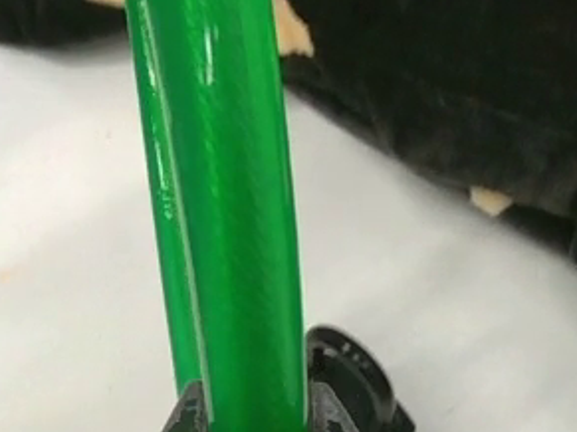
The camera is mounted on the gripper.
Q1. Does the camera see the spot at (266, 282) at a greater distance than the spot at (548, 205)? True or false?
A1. False

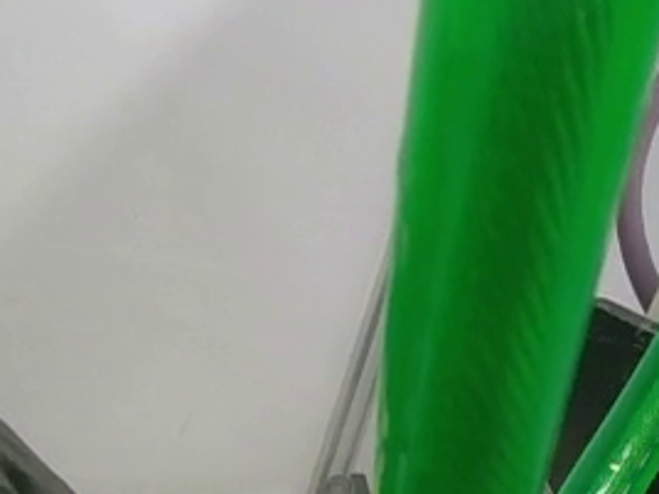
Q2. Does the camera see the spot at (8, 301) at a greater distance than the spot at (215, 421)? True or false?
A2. False

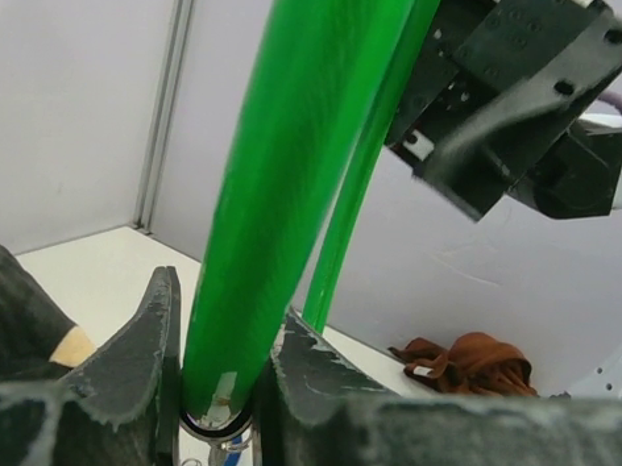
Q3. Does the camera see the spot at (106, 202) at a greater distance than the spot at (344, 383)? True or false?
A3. True

